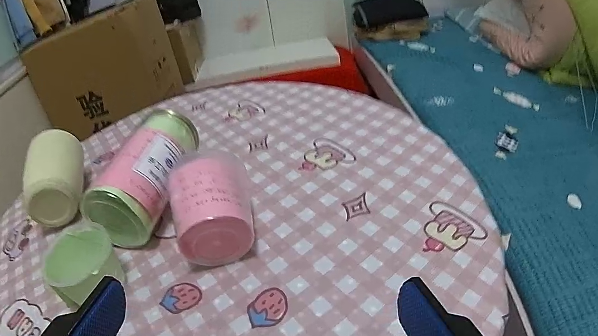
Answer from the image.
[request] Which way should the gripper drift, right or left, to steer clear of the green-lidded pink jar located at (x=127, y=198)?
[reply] right
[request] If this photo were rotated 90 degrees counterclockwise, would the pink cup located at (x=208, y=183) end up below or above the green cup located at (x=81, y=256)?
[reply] above
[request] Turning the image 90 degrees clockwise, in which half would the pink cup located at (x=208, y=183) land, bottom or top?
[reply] top
